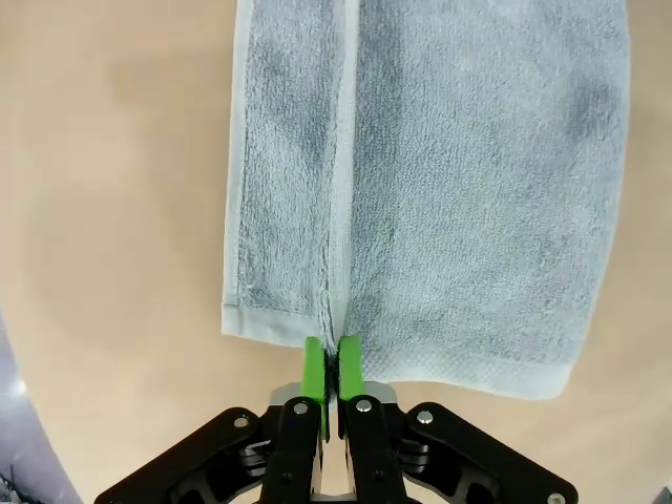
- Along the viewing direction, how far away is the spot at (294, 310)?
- ~0.171 m.
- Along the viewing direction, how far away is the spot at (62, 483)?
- ~0.262 m.
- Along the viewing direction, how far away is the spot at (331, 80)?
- ~0.138 m.
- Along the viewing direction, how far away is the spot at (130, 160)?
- ~0.158 m.
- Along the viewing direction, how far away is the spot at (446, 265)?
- ~0.157 m.
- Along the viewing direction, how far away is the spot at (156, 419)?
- ~0.212 m.
